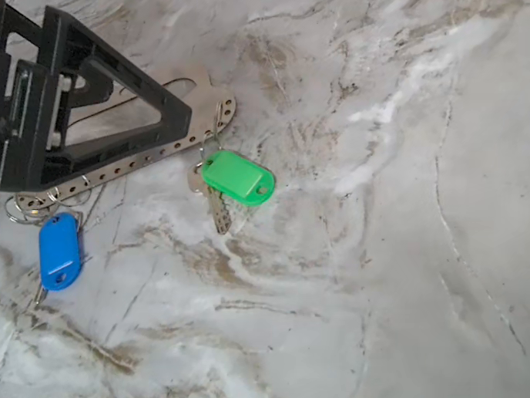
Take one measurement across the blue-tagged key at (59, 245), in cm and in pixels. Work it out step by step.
True span ≈ 4.3 cm
Edge pixels: (58, 215), (62, 289)
Span in the image = √((62 - 58)² + (289 - 215)²) = 74 px
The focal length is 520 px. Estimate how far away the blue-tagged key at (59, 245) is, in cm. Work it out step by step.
Depth = focal length × true span / span in the image = 520 × 4.3 / 74 = 30.2 cm
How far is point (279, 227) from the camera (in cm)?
27.1
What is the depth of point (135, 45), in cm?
39.7
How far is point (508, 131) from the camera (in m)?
0.269
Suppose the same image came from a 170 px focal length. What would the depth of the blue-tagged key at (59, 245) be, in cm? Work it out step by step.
Depth = focal length × true span / span in the image = 170 × 4.3 / 74 = 9.9 cm
